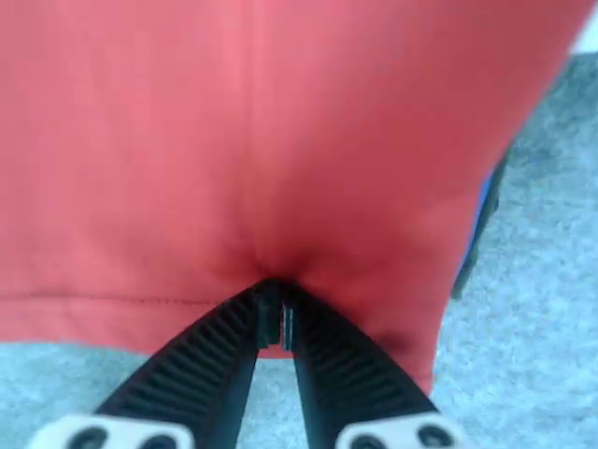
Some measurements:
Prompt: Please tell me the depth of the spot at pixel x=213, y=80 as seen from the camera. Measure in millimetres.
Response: 116 mm

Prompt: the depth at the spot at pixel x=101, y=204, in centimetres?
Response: 14 cm

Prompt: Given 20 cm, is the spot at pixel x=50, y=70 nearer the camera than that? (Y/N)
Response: Y

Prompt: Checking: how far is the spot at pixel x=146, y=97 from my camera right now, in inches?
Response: 5 in

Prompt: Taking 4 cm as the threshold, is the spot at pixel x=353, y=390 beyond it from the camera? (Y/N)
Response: Y

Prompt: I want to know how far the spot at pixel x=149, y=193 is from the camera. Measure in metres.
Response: 0.14 m

